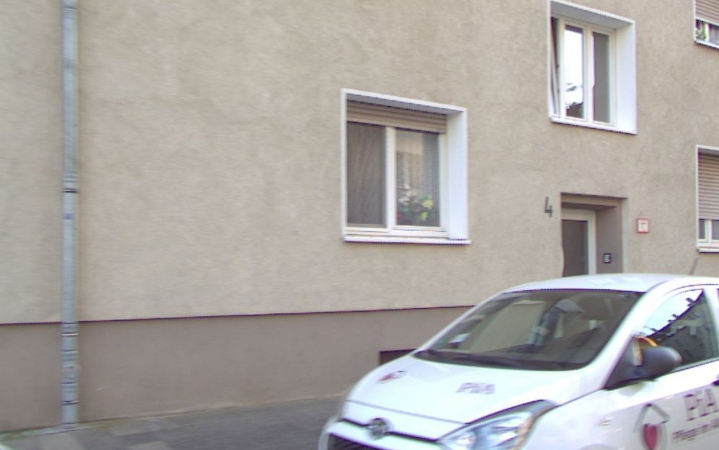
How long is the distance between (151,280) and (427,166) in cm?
409

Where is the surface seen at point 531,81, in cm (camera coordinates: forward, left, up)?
(945, -218, 177)

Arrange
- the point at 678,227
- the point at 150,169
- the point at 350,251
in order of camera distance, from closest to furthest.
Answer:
the point at 150,169 → the point at 350,251 → the point at 678,227

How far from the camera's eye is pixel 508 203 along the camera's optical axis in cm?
909

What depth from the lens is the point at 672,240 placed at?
11.1 m

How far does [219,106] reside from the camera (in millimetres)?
6907

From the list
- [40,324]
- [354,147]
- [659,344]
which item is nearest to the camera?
[659,344]

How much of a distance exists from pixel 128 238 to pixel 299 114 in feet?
7.16

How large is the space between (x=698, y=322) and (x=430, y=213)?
16.0 ft

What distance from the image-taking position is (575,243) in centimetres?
1091

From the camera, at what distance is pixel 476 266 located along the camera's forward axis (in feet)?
28.8

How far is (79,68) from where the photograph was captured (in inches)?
241

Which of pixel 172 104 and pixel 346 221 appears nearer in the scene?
pixel 172 104

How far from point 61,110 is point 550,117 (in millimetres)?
6243

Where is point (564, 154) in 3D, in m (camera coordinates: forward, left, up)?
(9.76, -2.69, 0.89)

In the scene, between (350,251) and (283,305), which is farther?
(350,251)

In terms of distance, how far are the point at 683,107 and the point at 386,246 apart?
19.8ft

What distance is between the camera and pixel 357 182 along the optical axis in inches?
331

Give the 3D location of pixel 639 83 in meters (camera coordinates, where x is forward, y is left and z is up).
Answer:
(10.77, -4.02, 1.96)

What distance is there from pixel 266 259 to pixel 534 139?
13.6 feet

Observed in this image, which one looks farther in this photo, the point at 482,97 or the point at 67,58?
the point at 482,97

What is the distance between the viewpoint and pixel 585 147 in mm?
10006

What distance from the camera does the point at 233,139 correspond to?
6.96 m
